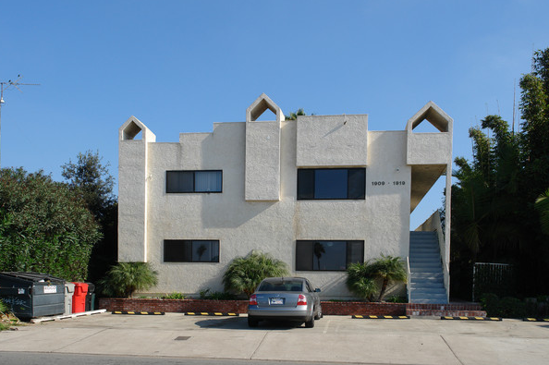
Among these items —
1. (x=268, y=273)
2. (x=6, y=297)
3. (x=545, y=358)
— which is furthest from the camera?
(x=268, y=273)

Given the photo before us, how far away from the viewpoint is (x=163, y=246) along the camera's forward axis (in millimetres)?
19857

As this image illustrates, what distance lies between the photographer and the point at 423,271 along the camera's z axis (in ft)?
63.5

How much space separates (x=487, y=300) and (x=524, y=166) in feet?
19.1

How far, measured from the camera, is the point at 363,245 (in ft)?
61.8

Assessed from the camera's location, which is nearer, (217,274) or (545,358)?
(545,358)

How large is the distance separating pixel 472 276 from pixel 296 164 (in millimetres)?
8131

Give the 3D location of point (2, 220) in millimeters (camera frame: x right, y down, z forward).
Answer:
(-7834, 1091, 15261)

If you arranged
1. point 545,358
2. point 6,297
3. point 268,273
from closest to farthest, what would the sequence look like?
1. point 545,358
2. point 6,297
3. point 268,273

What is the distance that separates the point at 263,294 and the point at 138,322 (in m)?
4.26

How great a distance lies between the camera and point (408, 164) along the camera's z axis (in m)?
18.6

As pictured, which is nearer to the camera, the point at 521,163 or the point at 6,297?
the point at 6,297

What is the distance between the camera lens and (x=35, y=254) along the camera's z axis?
16597mm

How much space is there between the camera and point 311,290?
1519 cm

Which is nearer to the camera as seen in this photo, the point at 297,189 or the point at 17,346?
the point at 17,346

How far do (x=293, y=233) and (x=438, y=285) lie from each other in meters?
5.34

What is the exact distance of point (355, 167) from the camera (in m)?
19.1

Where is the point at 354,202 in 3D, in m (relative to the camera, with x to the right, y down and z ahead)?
(2.83, 0.72, 18.98)

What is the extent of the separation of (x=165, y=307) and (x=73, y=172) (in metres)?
9.07

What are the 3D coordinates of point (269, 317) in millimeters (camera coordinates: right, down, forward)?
(-133, 3518, 13911)

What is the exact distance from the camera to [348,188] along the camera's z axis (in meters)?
19.1

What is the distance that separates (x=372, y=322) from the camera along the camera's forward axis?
1613cm

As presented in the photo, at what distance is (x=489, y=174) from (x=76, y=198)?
16.5 metres
